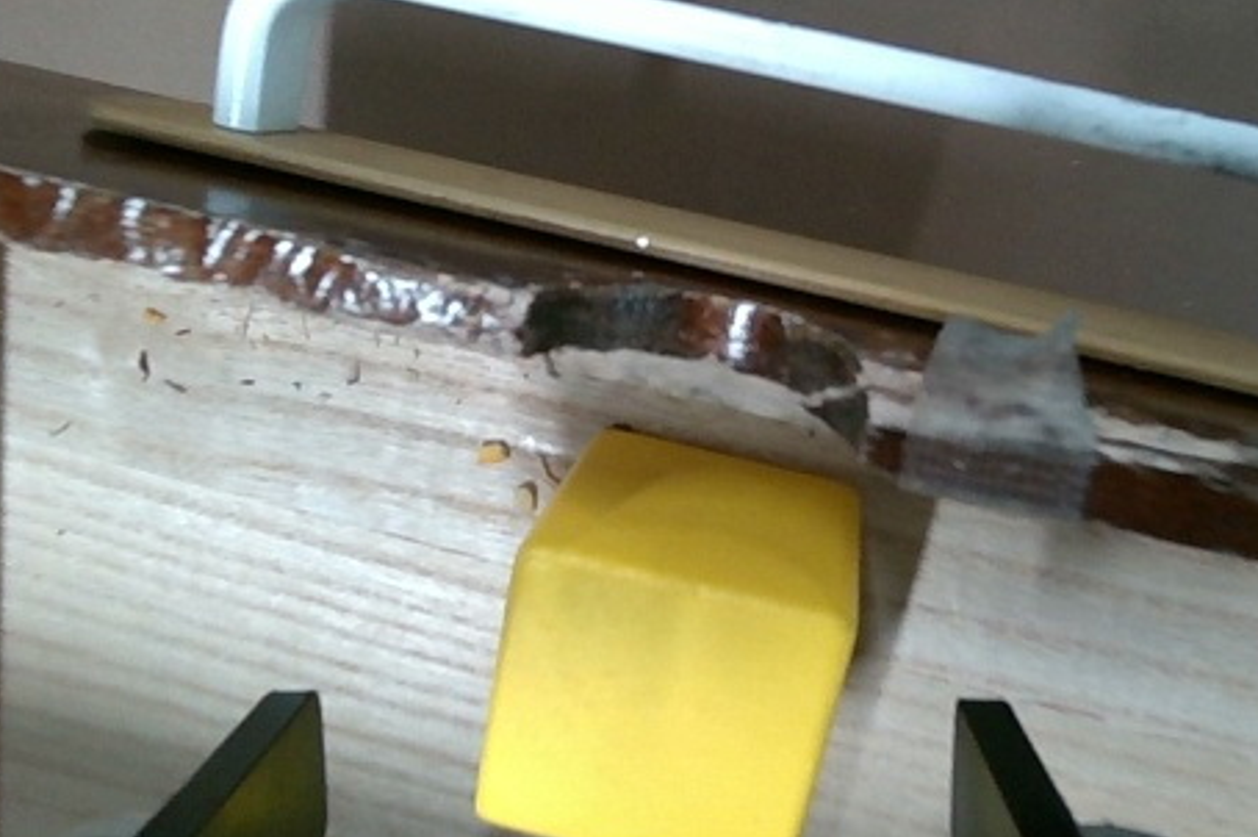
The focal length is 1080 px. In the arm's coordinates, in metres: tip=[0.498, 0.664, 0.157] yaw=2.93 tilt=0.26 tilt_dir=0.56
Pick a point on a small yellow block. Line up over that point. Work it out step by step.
Small yellow block: pixel (685, 594)
Where the gripper would land: (648, 724)
Error right in the image ~ 0.008 m
Error up in the image ~ 0.026 m
Image right, in the arm's axes = (cos(yaw), sin(yaw)) = (cos(2.93), sin(2.93)) = (-0.978, 0.210)
Image up, in the arm's axes = (-sin(yaw), cos(yaw)) = (-0.210, -0.978)
Move = error right * image right + error up * image up = 0.008 * (-0.978, 0.210) + 0.026 * (-0.210, -0.978) = (-0.013, -0.024) m
Goal = tip + move = (0.498, 0.664) + (-0.013, -0.024) = (0.485, 0.640) m
Distance to move = sqrt((-0.013)**2 + (-0.024)**2) = 0.027 m
Already lined up (within 0.02 m)? 0.027 >= 0.02, so no
